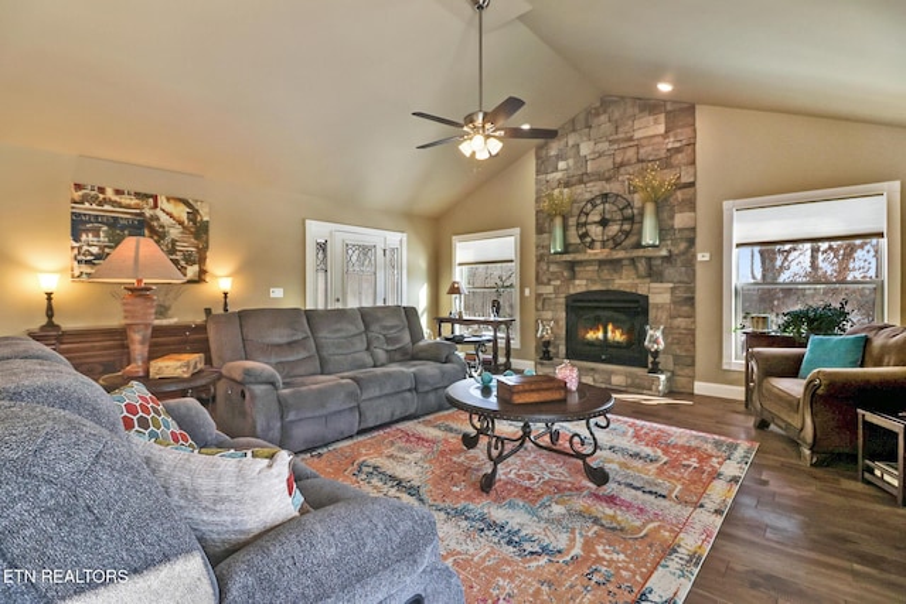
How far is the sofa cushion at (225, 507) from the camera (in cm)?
94.2
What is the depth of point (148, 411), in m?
1.521
